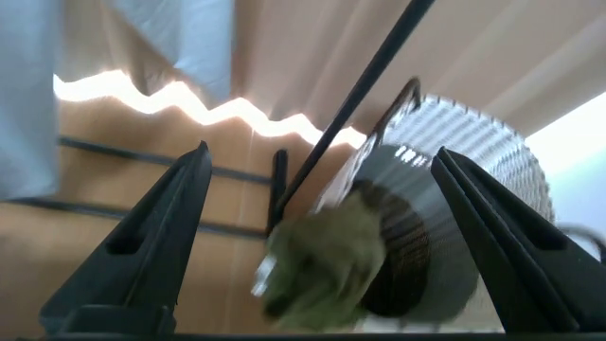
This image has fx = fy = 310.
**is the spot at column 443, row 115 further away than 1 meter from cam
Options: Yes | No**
No

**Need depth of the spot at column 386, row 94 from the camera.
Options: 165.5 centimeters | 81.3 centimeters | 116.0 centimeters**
81.3 centimeters

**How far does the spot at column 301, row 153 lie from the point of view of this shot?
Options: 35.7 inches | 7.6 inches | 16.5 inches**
35.7 inches

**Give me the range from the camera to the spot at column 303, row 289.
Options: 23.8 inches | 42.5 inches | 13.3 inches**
13.3 inches

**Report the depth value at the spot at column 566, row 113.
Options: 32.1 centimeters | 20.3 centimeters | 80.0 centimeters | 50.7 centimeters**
80.0 centimeters

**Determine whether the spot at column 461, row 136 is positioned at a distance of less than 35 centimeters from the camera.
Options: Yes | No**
No

